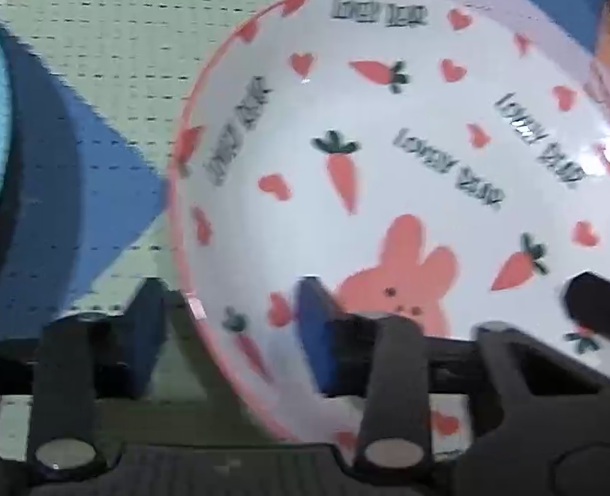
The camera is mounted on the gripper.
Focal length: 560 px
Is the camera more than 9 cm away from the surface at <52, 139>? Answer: yep
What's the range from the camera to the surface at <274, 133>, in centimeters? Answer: about 19.5 cm
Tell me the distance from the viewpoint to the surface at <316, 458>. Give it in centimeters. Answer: about 6.6 cm
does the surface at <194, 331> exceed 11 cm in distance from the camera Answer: yep
